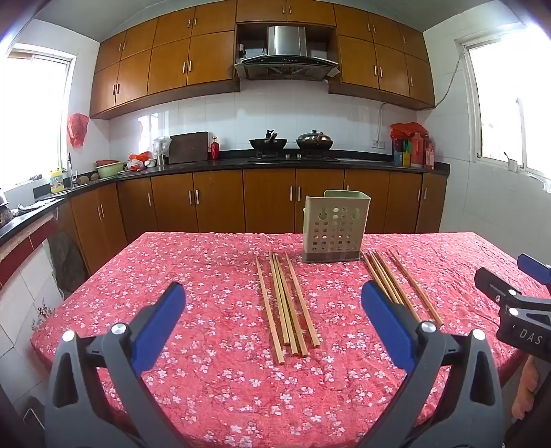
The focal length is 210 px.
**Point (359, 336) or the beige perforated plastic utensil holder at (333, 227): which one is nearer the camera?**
point (359, 336)

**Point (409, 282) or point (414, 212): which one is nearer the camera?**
point (409, 282)

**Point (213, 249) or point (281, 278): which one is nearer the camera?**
point (281, 278)

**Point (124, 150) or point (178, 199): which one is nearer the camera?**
point (178, 199)

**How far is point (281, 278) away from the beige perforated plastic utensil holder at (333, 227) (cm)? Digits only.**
13.7

